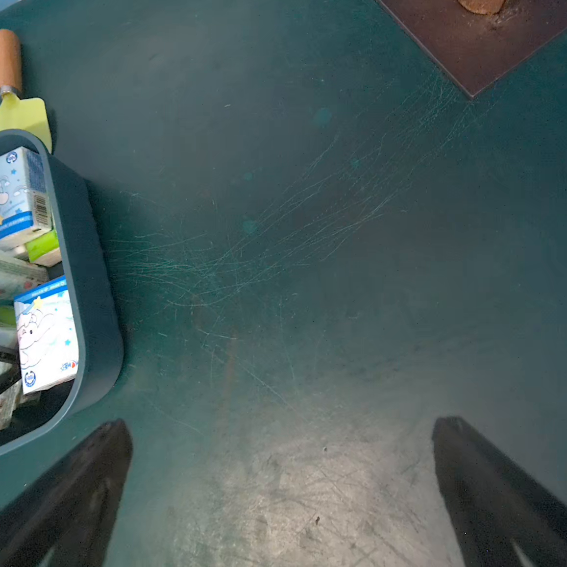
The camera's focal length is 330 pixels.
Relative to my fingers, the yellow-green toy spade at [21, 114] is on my left.
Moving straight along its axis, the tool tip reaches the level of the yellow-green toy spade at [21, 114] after 33.6 cm.
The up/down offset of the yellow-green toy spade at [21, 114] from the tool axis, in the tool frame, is 5.6 cm up.
